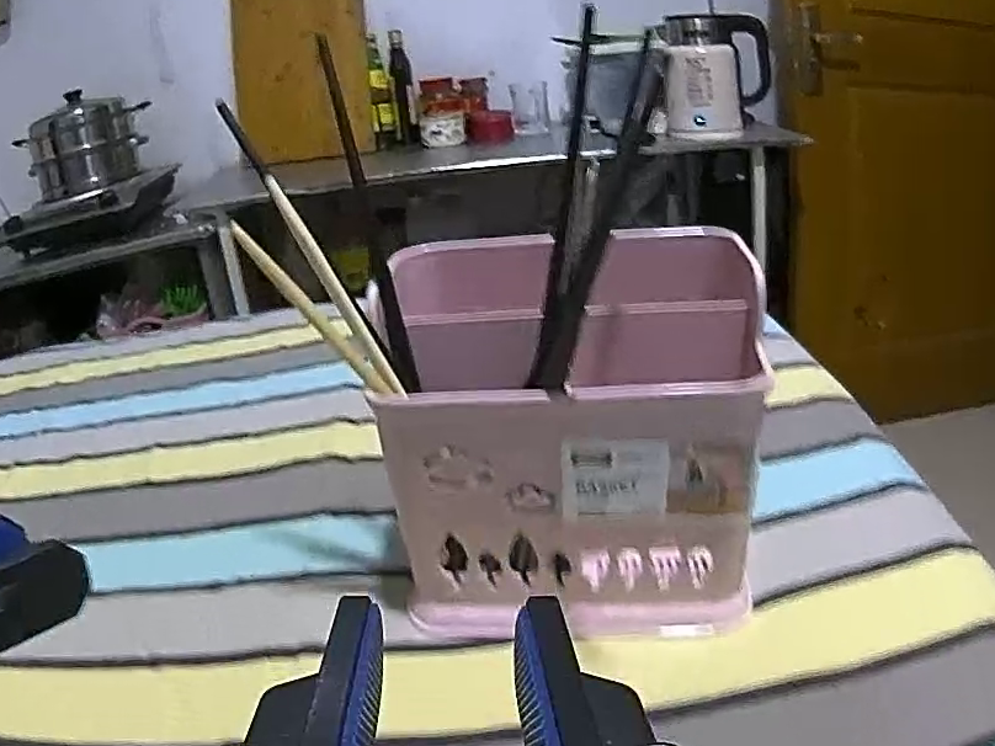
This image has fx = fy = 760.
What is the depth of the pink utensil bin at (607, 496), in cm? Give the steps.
Actual size ≈ 13.7 cm
Edge pixels: (380, 443), (759, 426)
Apparent size = sqrt((759 - 380)^2 + (443 - 426)^2) = 379 px
Distance from the camera = focal length * actual size / apparent size = 760 * 13.7 / 379 = 27.5 cm
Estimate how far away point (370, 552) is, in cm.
37.2
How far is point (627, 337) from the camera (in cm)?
28.8
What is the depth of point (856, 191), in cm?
138.1
